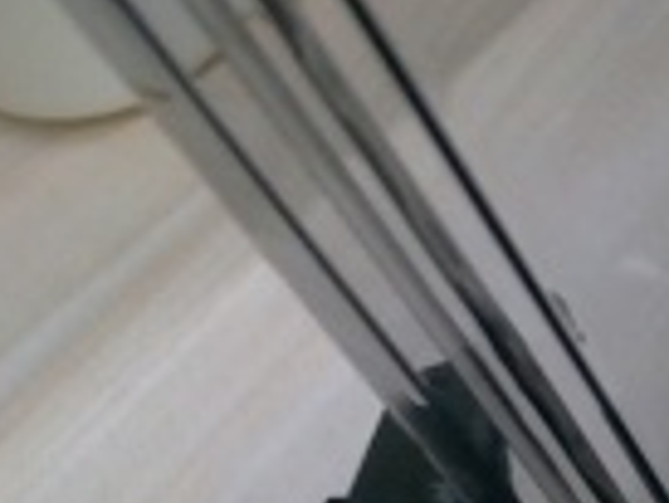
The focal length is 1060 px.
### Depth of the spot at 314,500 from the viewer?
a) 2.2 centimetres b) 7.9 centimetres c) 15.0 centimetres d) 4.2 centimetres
c)

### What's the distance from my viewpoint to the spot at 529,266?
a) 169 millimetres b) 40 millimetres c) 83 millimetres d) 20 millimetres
a)

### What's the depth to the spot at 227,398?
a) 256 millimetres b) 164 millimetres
b)

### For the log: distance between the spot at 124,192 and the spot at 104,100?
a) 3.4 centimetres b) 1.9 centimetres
b)

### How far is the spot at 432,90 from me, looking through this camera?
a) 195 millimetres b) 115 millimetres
a)

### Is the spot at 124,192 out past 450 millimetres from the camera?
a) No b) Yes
a)

